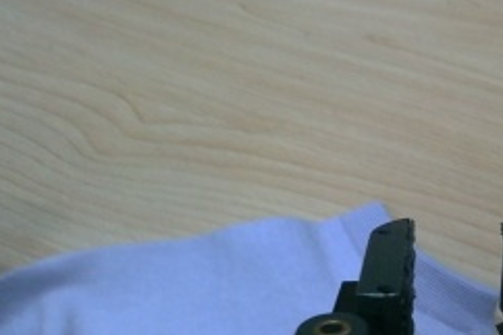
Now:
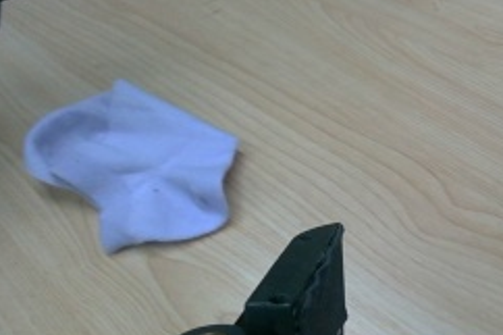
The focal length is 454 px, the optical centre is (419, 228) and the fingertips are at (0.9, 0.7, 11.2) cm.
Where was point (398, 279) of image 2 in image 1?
[62, 204]
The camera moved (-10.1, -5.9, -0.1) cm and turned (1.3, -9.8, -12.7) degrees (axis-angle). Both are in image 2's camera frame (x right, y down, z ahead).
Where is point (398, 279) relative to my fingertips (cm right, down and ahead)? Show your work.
In image 1: (62, 204)
Lens distortion: small
With the camera's turn undone = (62, 204) rotated by (-1.3, 9.8, 12.7) degrees = (185, 155)
Disparity in x = 185 - 398 = -213 px
Pixels from centre = 185 - 419 = -234 px
Depth = (focal length · move right - pixels from centre · move ahead) / disparity = (454 · (-10.1) - (-234) · (-0.1)) / (-213) = (-4585.4 - 23.4) / (-213) = -4608.8 / (-213) = 21.6 cm
Right of the camera = (x - centre x) · depth / focal length = (398 - 419) · 21.6 / 454 = -1.0 cm
Down from the camera = (y - centre y) · depth / focal length = (279 - 228) · 21.6 / 454 = 2.4 cm
Offset = (right, down, depth) - fingertips = (-1.0, 2.4, 21.6) - (0.9, 0.7, 11.2) = (-1.9, 1.7, 10.4) cm
Between the fingers? no
